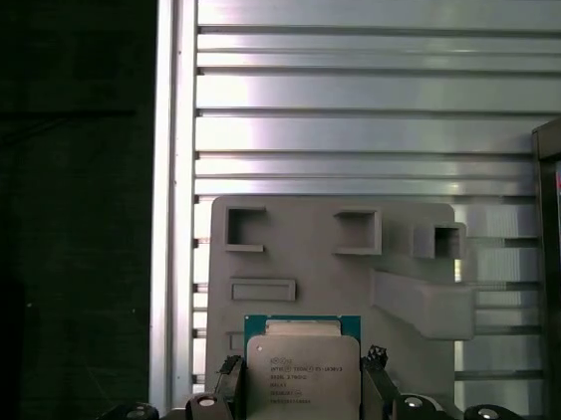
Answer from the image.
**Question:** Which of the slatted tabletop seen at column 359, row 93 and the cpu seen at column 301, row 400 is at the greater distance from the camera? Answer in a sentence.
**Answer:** Checking the slatted tabletop seen at column 359, row 93 against the cpu seen at column 301, row 400, the farther from the camera turns out to be the slatted tabletop.

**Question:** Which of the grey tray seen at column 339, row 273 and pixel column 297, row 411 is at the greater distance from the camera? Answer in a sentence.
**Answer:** Checking the grey tray seen at column 339, row 273 against pixel column 297, row 411, the farther from the camera turns out to be the grey tray seen at column 339, row 273.

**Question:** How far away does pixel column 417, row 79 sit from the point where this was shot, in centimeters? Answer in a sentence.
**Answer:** Pixel column 417, row 79 sits 37.1 centimeters from the camera.

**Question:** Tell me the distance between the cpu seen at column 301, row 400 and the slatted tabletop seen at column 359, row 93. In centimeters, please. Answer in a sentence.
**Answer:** Measured in 3D, the distance from the cpu seen at column 301, row 400 to the slatted tabletop seen at column 359, row 93 is 29.5 centimeters.

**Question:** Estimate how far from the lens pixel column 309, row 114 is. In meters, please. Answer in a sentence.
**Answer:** In this image, the depth of pixel column 309, row 114 is roughly 0.366 meters.

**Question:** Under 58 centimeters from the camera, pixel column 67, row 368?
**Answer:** no

